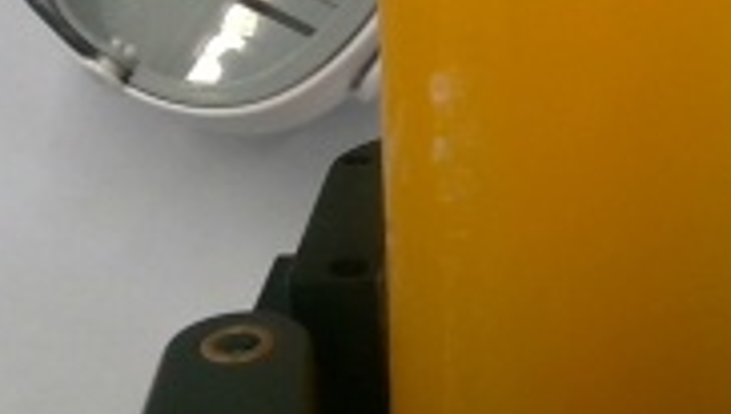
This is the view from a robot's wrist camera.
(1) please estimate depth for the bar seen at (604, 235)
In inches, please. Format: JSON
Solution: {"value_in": 2.7}
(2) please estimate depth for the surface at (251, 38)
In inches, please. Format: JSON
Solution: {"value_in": 7.1}
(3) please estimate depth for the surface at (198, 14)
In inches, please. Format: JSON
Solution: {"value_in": 7.4}
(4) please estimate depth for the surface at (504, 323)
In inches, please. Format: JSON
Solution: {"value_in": 2.7}
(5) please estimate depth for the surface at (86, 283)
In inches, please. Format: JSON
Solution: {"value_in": 8.9}
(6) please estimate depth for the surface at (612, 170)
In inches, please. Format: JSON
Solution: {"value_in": 2.6}
